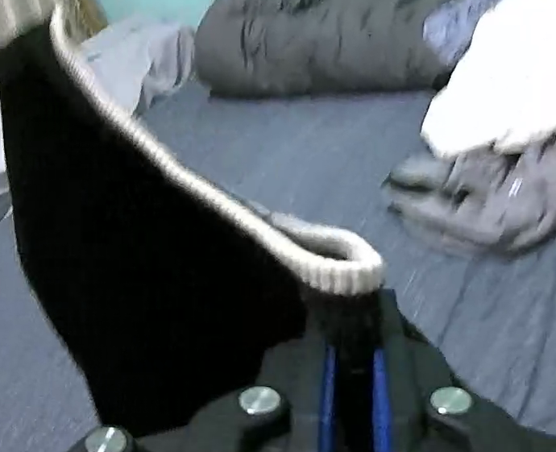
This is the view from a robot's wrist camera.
Q1. Depth-wise, how much farther is the spot at pixel x=362, y=40 than the spot at pixel x=51, y=441?
A1. 42.4 cm

Q2. Estimate the distance between the camera and the spot at pixel x=504, y=68.
A2. 71.3 cm

Q3. I'd like the distance from the camera to the spot at pixel x=409, y=232.
A3. 64.0 cm

